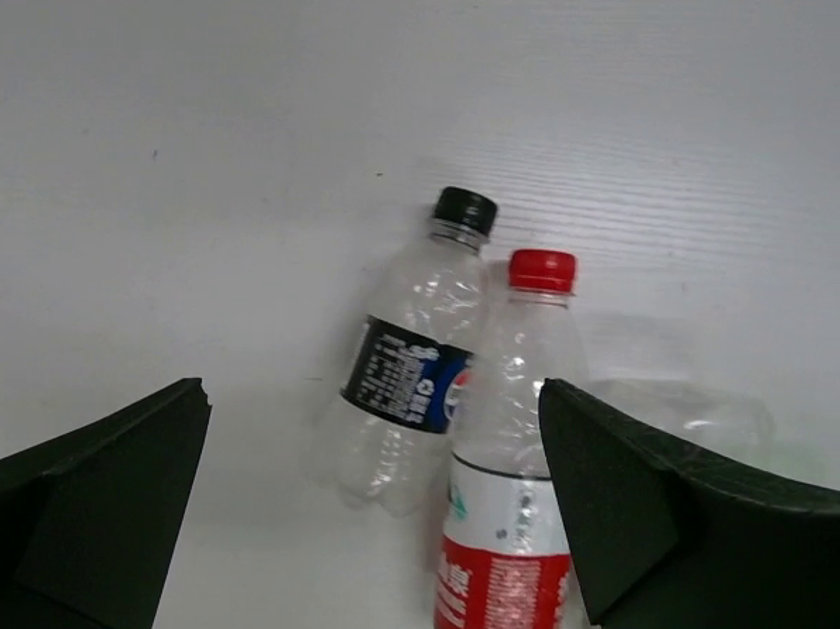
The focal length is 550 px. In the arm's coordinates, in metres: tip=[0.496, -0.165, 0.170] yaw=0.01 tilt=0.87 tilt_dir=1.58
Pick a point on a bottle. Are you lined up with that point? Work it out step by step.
Bottle: pixel (383, 440)
Going straight down, the gripper lands at: (379, 360)
Offset right in the image ≈ 0.001 m
Offset up in the image ≈ -0.037 m
Image right, in the arm's axes = (cos(yaw), sin(yaw)) = (cos(0.01), sin(0.01)) = (1.000, 0.010)
Image up, in the arm's axes = (-sin(yaw), cos(yaw)) = (-0.010, 1.000)
Move = offset right * image right + offset up * image up = 0.001 * (1.000, 0.010) + (-0.037) * (-0.010, 1.000) = (0.001, -0.037) m
New position = tip + move = (0.496, -0.165) + (0.001, -0.037) = (0.497, -0.202) m
Distance to move = sqrt(0.001^2 + (-0.037)^2) = 0.037 m
Lined up (within 0.02 m)? 0.037 >= 0.02, so no
